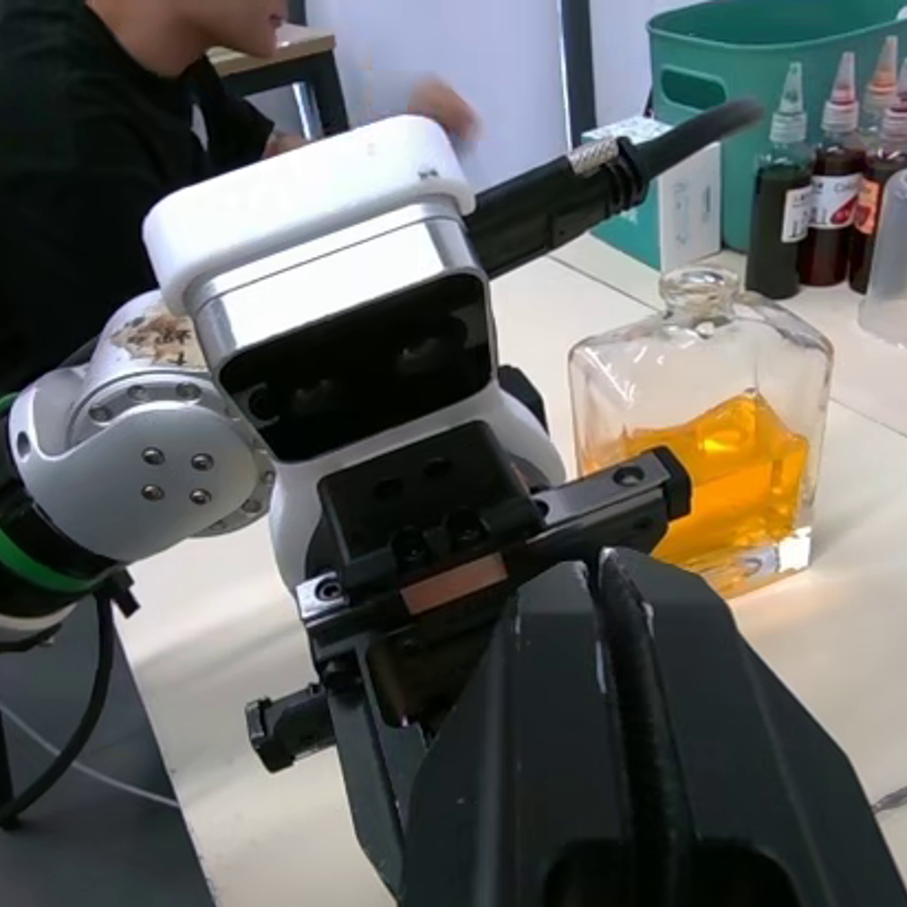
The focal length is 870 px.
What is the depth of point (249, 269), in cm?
12.4
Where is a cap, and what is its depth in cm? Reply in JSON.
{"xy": [789, 122], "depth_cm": 54.9}
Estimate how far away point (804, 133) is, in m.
0.556
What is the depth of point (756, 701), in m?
0.068
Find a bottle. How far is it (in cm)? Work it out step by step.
Position in the image: (784, 166)
Edge pixels: (755, 177), (810, 183)
Apparent span = √((810 − 755)² + (183 − 177)²) = 55 px
True span ≈ 3.5 cm
Depth = focal length × true span ÷ apparent span = 870 × 3.5 ÷ 55 = 55.4 cm
